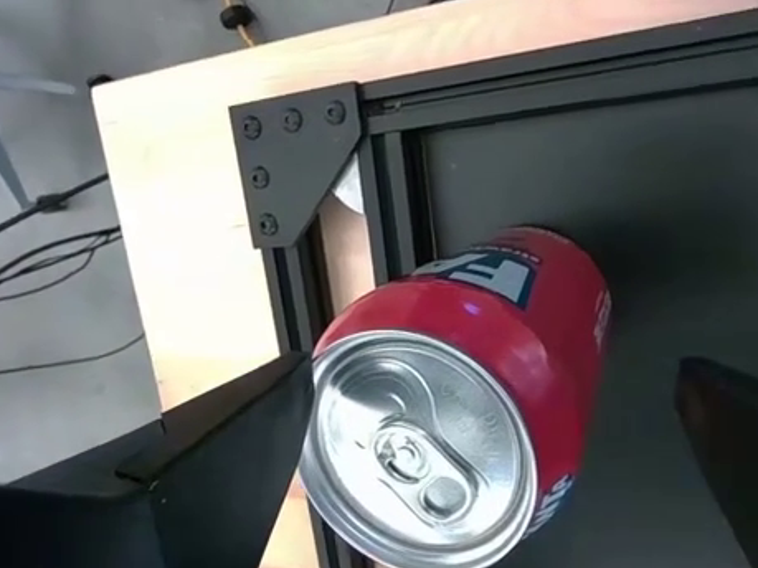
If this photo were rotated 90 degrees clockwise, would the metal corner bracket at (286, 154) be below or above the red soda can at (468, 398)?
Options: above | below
above
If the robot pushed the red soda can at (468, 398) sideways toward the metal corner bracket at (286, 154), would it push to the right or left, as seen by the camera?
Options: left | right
left
